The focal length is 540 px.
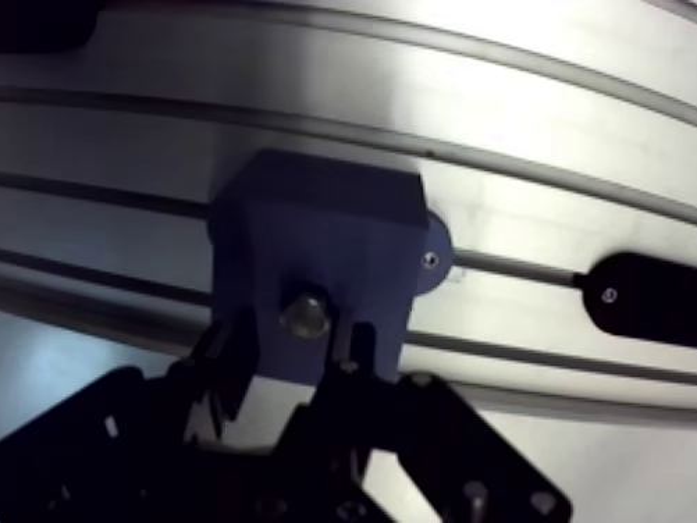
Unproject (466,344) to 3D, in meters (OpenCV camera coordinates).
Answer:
(0.064, 0.045, 0.284)

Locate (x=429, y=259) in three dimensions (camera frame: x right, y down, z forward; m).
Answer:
(0.039, -0.001, 0.255)

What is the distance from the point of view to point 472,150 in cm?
24.1

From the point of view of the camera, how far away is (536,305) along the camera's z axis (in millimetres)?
264

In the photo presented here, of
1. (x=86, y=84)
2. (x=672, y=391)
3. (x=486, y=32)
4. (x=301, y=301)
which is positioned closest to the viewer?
(x=301, y=301)

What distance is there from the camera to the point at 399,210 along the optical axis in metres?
0.19

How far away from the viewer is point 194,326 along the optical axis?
0.29m

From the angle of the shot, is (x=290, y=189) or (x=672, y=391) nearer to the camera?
(x=290, y=189)

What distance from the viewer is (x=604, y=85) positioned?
221 millimetres

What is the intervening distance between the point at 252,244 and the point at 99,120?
0.413ft

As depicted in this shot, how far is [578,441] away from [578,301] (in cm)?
9.4

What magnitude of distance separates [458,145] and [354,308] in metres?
0.10

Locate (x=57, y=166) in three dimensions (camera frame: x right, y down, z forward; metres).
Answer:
(-0.157, -0.052, 0.254)

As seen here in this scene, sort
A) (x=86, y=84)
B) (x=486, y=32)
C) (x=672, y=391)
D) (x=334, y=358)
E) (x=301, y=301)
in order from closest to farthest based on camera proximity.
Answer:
(x=334, y=358) → (x=301, y=301) → (x=486, y=32) → (x=86, y=84) → (x=672, y=391)

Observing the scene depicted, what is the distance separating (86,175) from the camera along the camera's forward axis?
0.26 meters

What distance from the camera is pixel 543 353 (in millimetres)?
283

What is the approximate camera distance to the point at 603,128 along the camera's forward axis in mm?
223

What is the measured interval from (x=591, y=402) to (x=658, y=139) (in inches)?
6.27

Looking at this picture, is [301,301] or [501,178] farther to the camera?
[501,178]

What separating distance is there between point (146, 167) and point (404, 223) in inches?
5.61

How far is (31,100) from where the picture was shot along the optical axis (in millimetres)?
243

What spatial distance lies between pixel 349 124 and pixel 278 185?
2.39 inches

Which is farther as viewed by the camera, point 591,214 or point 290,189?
point 591,214
